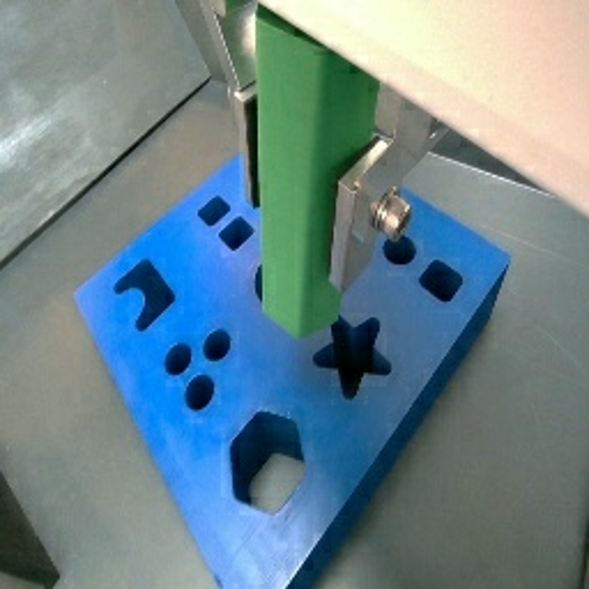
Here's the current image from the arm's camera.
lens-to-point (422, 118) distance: 8.8 centimetres
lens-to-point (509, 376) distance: 24.7 centimetres
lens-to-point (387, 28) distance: 6.5 centimetres
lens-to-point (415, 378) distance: 20.4 centimetres
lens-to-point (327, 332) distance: 22.7 centimetres
